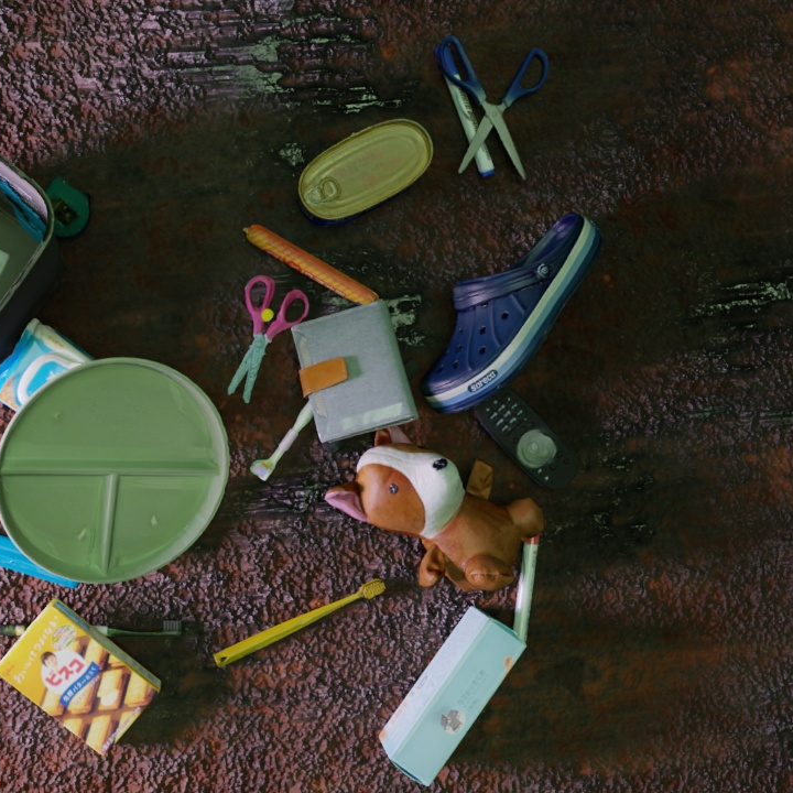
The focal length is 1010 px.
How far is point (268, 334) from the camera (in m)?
1.040
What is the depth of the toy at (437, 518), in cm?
100.4
